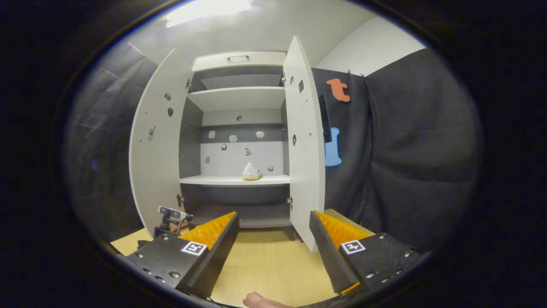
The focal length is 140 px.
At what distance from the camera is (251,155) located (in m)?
0.793

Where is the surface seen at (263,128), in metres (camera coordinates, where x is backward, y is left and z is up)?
(-0.800, 0.070, 0.194)

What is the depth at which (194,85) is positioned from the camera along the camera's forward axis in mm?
528

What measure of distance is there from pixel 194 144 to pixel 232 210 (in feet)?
1.472

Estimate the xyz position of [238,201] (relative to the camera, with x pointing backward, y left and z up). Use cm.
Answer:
(-71.4, 20.3, -27.9)

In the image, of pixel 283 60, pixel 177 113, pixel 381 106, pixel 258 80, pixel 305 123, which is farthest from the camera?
pixel 381 106

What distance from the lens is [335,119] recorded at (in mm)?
919

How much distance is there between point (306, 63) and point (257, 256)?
71.4 centimetres

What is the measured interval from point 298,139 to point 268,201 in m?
0.501

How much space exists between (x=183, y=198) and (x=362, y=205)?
1.303 meters

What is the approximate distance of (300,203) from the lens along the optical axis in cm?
37.4

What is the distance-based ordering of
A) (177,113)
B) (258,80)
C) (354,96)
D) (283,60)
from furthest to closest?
1. (354,96)
2. (258,80)
3. (283,60)
4. (177,113)

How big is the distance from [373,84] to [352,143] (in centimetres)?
71.2

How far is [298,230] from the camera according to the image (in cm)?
38.7

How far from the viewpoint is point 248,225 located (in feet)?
1.458

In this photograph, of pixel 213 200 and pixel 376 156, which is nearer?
pixel 213 200

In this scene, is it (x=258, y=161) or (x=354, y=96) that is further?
(x=354, y=96)

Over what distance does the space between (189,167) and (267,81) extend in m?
0.700

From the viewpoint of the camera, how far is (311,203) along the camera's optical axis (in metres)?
0.295

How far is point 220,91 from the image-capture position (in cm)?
52.0

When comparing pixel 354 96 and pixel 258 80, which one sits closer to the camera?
pixel 258 80

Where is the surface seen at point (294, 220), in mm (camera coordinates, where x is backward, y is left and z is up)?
(-427, -69, -247)

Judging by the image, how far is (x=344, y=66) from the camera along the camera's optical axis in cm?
122.1
